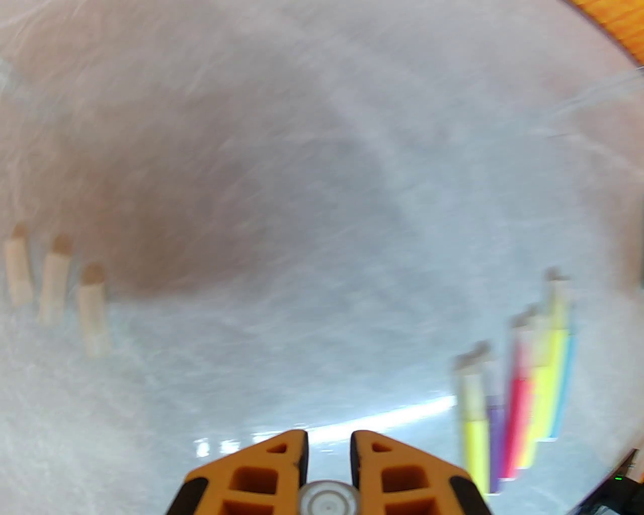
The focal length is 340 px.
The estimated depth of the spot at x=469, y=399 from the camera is 19 cm.
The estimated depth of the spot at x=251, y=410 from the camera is 17 cm.
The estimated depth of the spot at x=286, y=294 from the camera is 17 cm.
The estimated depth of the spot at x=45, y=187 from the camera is 13 cm.
